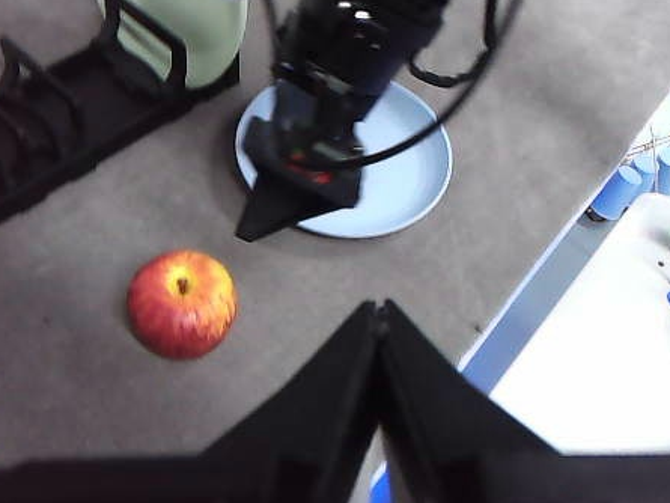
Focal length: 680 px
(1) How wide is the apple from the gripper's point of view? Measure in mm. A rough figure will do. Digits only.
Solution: 79
